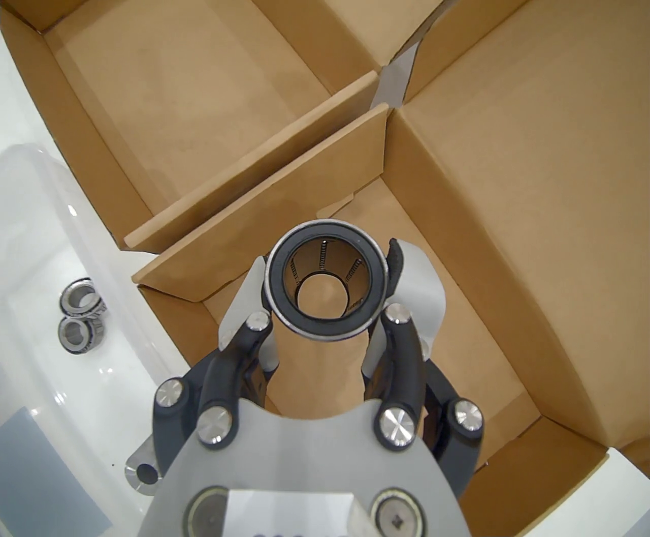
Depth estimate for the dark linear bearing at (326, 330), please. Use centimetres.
9.4 centimetres
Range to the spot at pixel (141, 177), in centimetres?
21.9 centimetres
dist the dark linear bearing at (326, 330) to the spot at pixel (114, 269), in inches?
5.2 inches
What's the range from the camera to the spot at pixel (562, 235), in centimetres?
13.2 centimetres
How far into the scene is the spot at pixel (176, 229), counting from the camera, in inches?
6.4 inches
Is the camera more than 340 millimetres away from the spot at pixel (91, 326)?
no
